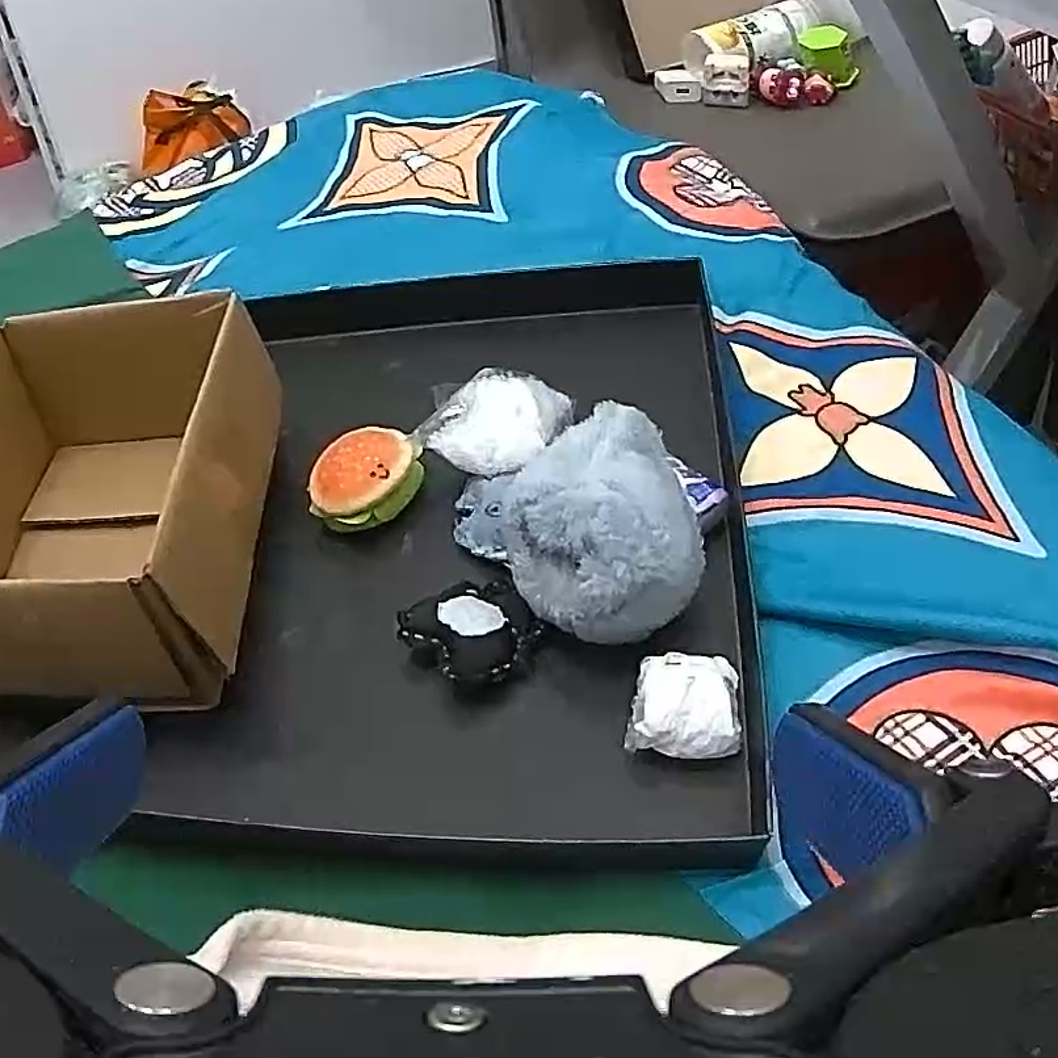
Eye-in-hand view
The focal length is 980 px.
width check, the fluffy toy located at x=599, y=525 vs 20 cm: is it wider
Write 1 for yes and 0 for no.
0
Straight-line distance, the fluffy toy located at x=599, y=525 to the box located at x=67, y=537? Round it.
30 cm.
Of the black tray located at x=330, y=744 and the box located at x=67, y=537, which sits deeper in the scene?
The box.
Estimate how far from the lens the fluffy toy located at x=599, y=525 is. Round it.
38 cm.
